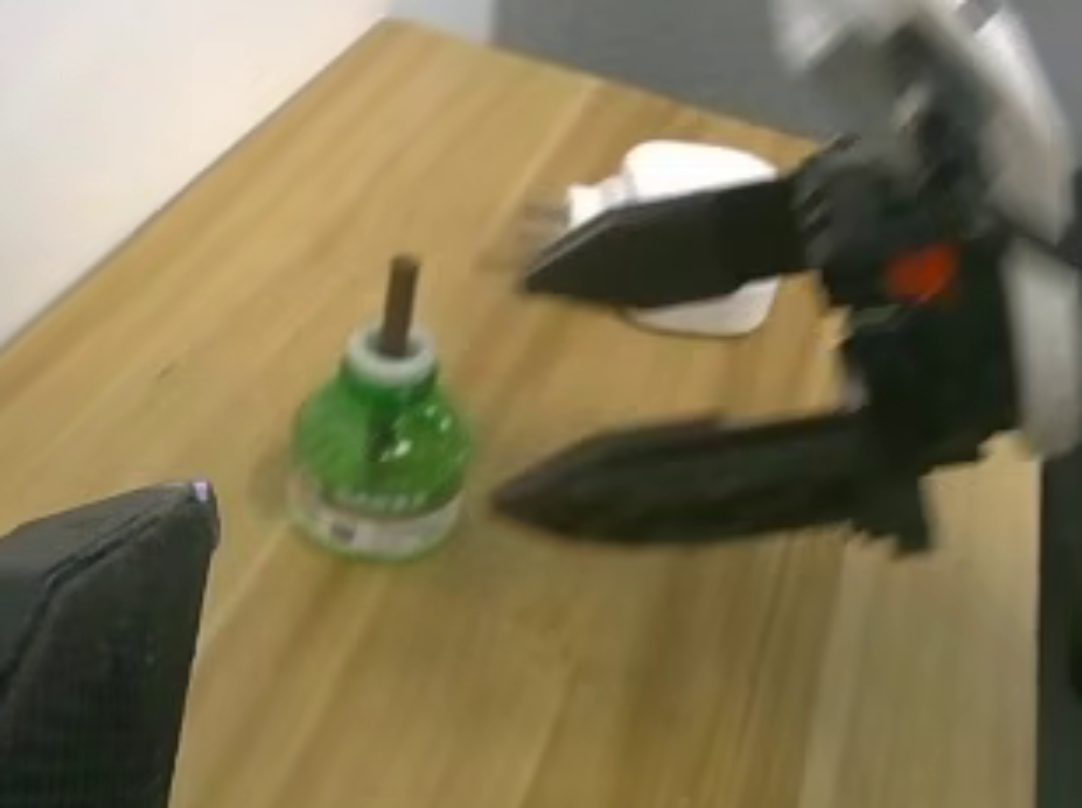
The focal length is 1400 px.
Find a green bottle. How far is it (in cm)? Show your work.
Position in the image: (383, 442)
Opposite edges: (365, 558), (408, 257)
Apparent span = sqrt((408 - 365)**2 + (558 - 257)**2) = 304 px
Real span ~ 7.8 cm
Depth = focal length * real span / apparent span = 1400 * 7.8 / 304 = 35.9 cm
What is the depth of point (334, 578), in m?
0.351
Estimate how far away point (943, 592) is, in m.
0.384
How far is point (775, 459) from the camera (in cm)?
28.2
